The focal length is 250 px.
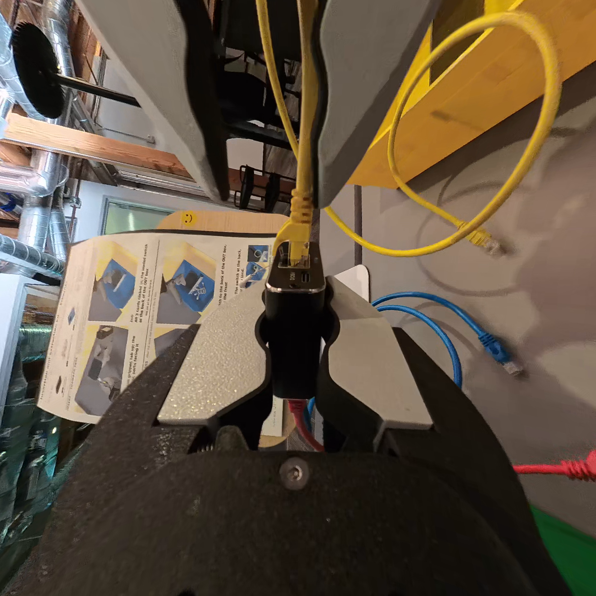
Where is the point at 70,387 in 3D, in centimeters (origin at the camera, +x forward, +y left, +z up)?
(37.5, 34.1, -13.4)

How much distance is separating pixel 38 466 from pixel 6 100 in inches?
149.16

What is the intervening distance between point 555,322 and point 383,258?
0.225 metres

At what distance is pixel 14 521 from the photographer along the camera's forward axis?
2.725m

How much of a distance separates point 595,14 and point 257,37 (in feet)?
4.300

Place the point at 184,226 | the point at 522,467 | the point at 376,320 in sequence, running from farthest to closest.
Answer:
1. the point at 184,226
2. the point at 522,467
3. the point at 376,320

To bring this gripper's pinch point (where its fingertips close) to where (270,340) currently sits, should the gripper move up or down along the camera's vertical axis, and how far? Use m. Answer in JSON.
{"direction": "down", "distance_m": 0.025}

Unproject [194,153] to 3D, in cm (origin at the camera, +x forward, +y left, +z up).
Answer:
(7.2, 3.0, 4.1)

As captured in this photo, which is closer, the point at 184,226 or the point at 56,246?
the point at 184,226

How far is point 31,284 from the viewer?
218.9 centimetres

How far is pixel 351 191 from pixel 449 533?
535 millimetres

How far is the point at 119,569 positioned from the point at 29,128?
140.38 inches

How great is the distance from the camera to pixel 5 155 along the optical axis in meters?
2.446

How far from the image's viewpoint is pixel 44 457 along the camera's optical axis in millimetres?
3059

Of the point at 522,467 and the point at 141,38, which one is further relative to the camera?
the point at 522,467

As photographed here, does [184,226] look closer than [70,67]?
Yes

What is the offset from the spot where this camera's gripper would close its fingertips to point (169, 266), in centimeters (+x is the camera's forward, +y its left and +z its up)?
(23.4, 19.3, 3.9)

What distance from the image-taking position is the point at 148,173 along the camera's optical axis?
4207mm

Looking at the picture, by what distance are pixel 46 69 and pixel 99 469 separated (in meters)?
2.257

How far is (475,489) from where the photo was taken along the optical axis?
0.167ft

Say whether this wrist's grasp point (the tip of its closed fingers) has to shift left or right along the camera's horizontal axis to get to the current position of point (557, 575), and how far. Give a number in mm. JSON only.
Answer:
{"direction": "right", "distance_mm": 44}

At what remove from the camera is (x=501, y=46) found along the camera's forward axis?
0.173 m

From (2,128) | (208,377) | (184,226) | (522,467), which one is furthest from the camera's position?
(2,128)

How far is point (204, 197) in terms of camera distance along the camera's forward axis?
4482 millimetres

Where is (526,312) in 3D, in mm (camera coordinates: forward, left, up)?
(216, -197, -13)

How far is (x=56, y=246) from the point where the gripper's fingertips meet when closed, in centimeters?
385.8

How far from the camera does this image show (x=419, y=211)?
0.337 meters
